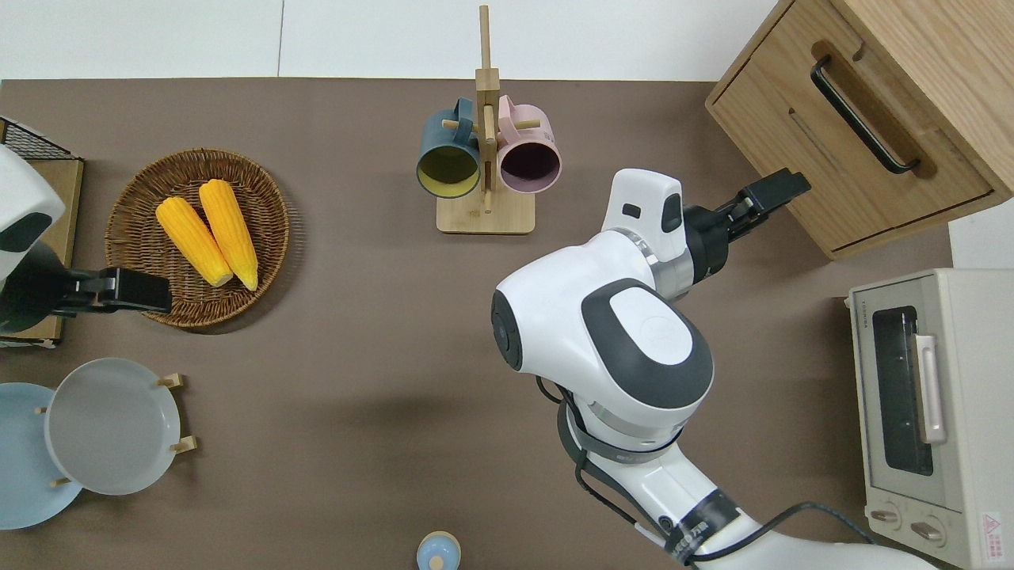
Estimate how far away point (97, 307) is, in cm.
46.0
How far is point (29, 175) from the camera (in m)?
0.36
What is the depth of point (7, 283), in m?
0.38
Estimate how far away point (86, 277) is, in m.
0.44
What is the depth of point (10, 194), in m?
0.35
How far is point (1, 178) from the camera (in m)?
0.35
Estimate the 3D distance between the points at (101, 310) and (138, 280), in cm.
4.3
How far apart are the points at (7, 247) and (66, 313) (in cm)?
11.1
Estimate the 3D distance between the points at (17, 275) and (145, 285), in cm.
9.1
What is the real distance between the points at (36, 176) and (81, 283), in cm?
10.7
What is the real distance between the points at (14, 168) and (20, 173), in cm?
0.6
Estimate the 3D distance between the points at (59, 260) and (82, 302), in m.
0.05
